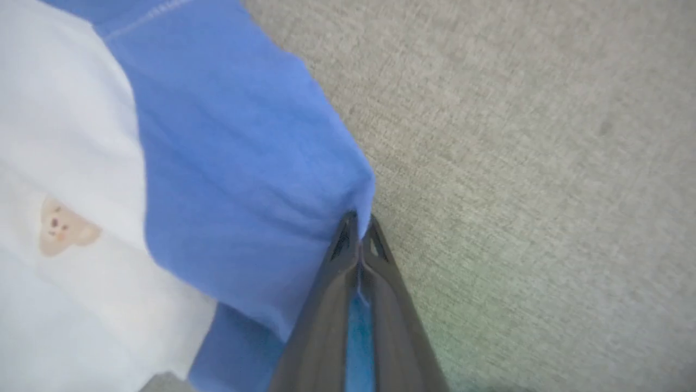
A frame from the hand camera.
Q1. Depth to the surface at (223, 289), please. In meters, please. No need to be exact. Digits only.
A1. 0.10

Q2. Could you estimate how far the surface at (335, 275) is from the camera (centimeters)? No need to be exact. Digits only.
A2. 7

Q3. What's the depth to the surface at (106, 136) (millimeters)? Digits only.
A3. 93

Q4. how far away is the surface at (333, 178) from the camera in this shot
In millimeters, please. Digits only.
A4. 97

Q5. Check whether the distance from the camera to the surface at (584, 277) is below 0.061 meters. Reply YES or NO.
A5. NO

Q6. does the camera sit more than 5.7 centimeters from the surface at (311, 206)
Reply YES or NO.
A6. YES

